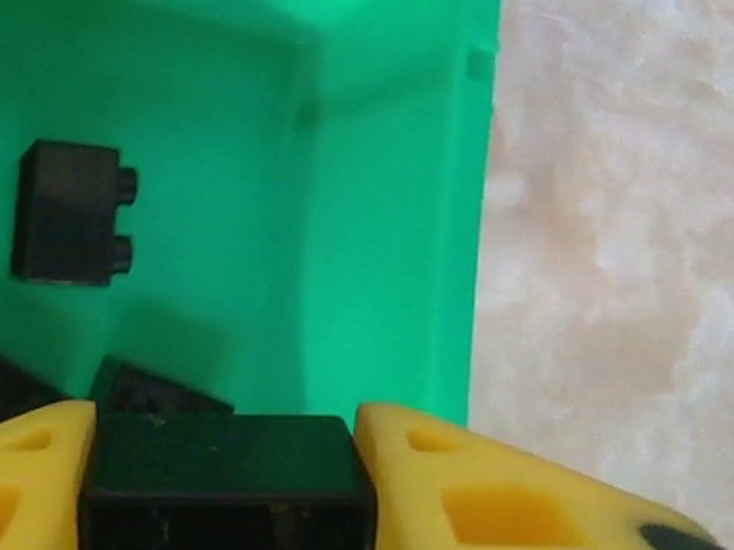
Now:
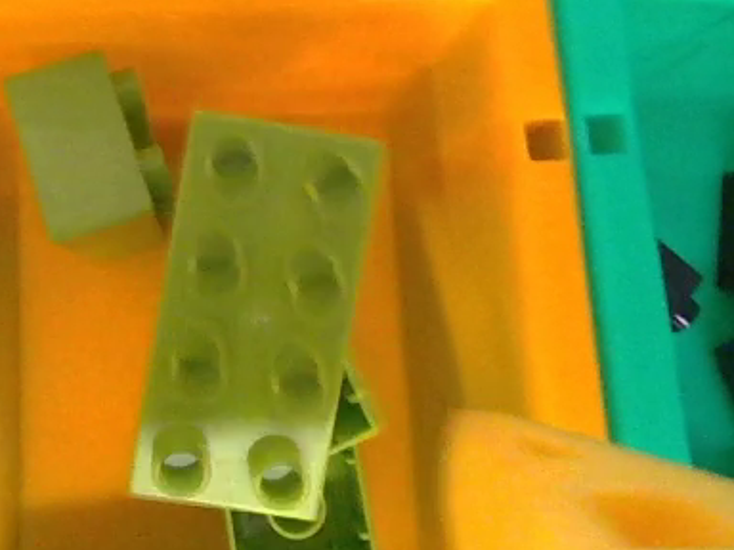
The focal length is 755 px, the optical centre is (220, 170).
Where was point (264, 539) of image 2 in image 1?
out of view
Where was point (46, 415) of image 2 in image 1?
out of view
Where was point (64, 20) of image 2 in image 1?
out of view
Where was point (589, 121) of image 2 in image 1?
out of view
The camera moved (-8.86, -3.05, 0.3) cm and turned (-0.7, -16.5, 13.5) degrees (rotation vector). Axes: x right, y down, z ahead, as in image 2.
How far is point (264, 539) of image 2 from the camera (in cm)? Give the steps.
Match in image 1: out of view, so can't triangulate
Depth by eye: about 16.5 cm
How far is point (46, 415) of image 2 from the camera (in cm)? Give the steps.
Match in image 1: out of view, so can't triangulate
Depth by eye: about 18.7 cm
